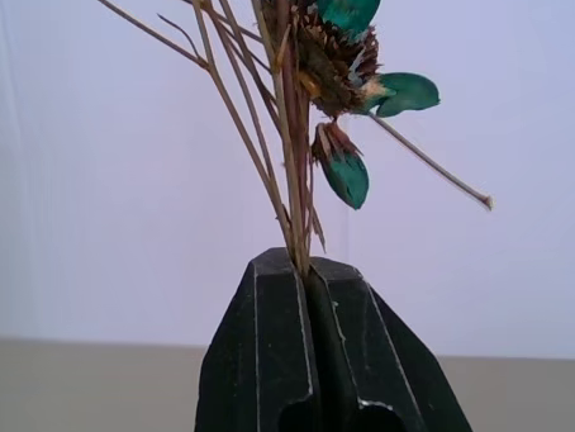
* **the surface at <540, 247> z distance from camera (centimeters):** 59.2
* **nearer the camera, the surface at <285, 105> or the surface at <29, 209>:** surface at <285, 105>
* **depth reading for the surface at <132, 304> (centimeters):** 65.9
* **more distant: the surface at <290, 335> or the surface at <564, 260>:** surface at <564, 260>
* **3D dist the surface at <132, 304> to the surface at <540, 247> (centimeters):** 50.7
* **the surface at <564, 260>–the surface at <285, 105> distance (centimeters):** 58.9
